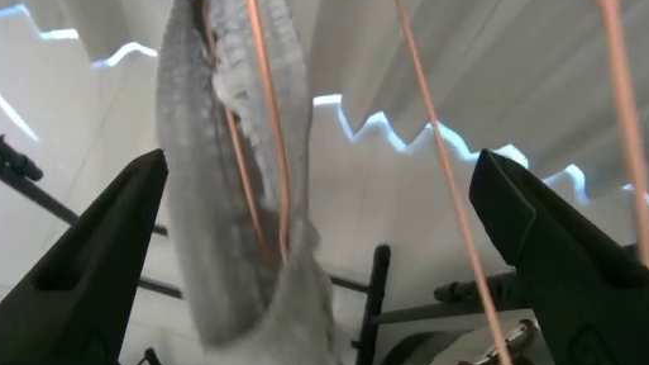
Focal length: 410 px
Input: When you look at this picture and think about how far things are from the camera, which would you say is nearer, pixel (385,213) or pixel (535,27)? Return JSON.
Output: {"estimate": "pixel (535,27)"}
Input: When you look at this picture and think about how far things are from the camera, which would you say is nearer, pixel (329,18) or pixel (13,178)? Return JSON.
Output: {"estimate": "pixel (13,178)"}
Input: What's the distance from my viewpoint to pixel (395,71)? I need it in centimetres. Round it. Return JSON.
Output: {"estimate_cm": 104}
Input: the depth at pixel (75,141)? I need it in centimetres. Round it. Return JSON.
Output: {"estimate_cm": 111}
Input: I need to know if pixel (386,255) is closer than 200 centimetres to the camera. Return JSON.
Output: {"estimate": true}
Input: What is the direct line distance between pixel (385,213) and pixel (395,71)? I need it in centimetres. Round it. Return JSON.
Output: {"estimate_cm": 41}
